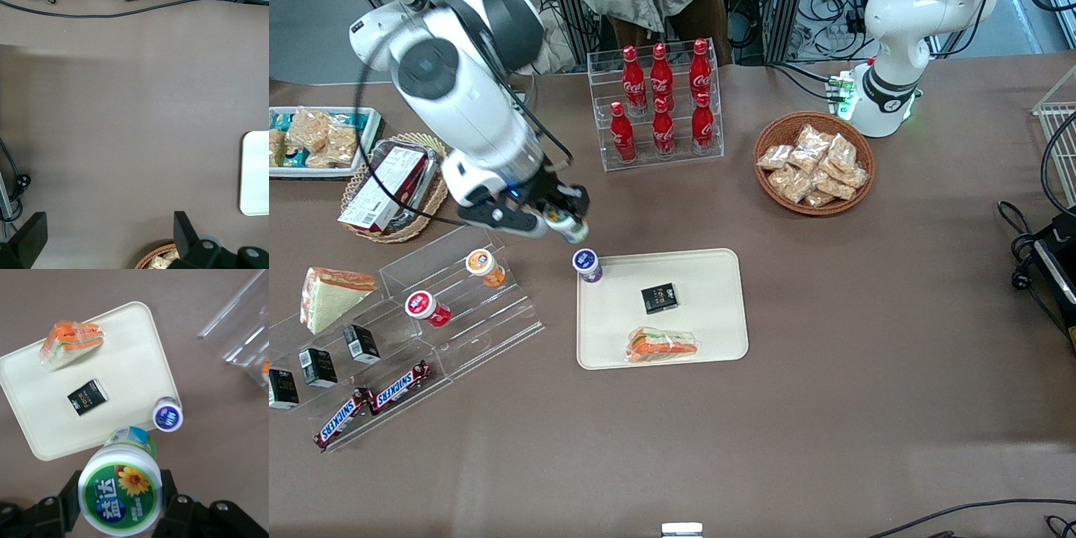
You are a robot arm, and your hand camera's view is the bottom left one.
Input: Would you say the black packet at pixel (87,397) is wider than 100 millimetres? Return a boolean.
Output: false
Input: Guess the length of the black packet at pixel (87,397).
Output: I'd say 74 millimetres.
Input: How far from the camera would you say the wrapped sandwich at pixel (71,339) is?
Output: Around 381 millimetres.
